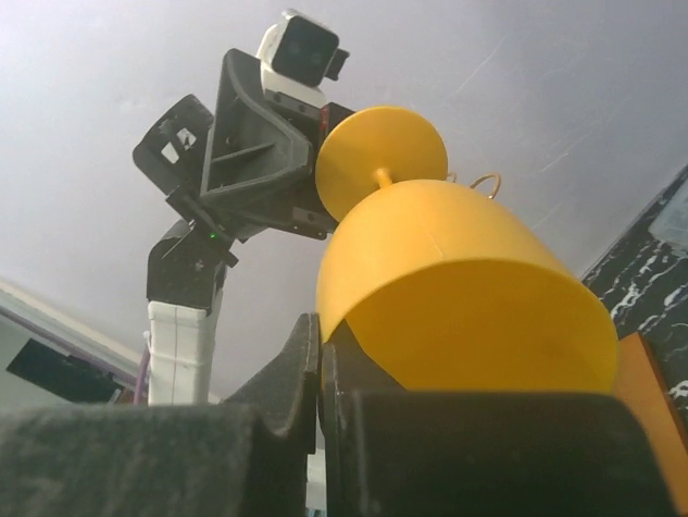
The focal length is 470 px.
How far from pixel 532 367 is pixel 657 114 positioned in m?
0.788

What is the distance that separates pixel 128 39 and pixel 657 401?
2.606 feet

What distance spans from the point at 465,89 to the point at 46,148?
0.630 metres

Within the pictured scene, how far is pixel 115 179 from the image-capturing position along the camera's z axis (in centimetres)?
70.9

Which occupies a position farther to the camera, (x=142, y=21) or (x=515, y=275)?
(x=142, y=21)

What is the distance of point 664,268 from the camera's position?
2.044ft

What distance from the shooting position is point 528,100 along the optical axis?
0.709m

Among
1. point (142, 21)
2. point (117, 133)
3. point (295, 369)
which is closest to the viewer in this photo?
point (295, 369)

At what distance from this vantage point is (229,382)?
849mm

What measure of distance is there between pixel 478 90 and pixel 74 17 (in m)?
0.578

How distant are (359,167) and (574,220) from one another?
647 mm

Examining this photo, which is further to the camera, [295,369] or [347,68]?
[347,68]

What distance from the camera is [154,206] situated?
2.382ft

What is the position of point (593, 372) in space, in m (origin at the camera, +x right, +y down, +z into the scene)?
(0.061, 0.028, 0.116)

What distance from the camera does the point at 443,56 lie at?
680 mm

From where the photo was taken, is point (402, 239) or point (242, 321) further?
point (242, 321)

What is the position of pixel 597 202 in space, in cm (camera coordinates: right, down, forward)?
(41.0, -9.0, 77.3)

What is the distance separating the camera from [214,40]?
65.3 centimetres

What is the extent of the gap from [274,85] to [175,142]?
3.48 inches

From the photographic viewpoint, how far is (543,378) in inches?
4.62

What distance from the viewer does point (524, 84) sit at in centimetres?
70.1

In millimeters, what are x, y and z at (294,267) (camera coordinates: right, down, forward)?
(-83, 15, 778)

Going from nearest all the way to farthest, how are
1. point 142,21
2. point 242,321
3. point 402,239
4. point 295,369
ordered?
point 295,369 < point 402,239 < point 142,21 < point 242,321
